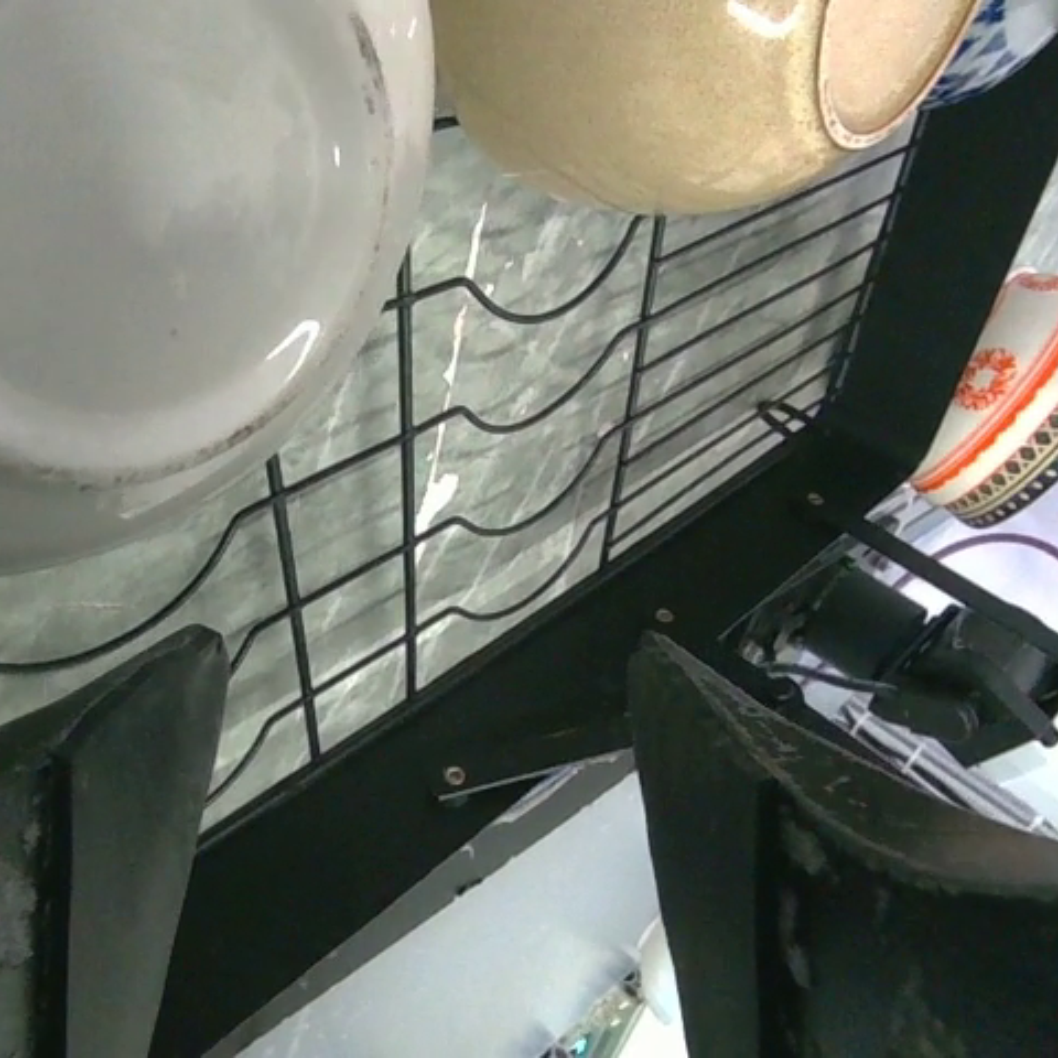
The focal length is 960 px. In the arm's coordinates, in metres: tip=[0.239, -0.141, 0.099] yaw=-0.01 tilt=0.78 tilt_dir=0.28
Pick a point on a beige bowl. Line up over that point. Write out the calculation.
Beige bowl: at (649, 104)
Where the gripper would land: (135, 415)
Error right in the image ≈ 0.062 m
Error up in the image ≈ 0.067 m
Image right, in the arm's axes = (cos(yaw), sin(yaw)) = (cos(-0.01), sin(-0.01)) = (1.000, -0.010)
Image up, in the arm's axes = (-sin(yaw), cos(yaw)) = (0.010, 1.000)
Move = error right · image right + error up · image up = 0.062 · (1.000, -0.010) + 0.067 · (0.010, 1.000) = (0.063, 0.066) m
Goal = tip + move = (0.239, -0.141) + (0.063, 0.066) = (0.302, -0.075) m
Distance to move = √(0.063² + 0.066²) = 0.091 m
Lined up already (within 0.02 m)? 0.091 ≥ 0.02, so no
